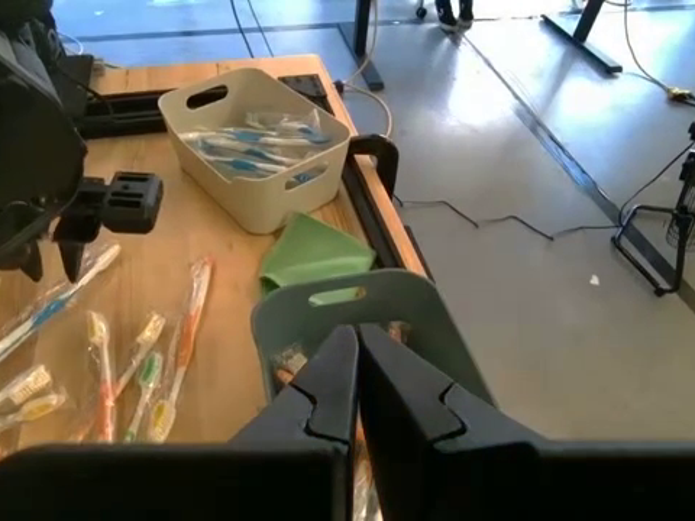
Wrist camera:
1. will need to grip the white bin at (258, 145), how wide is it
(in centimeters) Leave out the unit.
15
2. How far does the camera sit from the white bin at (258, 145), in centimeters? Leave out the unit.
51
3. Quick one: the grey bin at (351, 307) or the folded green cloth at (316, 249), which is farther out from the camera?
folded green cloth
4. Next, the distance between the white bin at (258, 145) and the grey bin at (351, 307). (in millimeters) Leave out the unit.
229
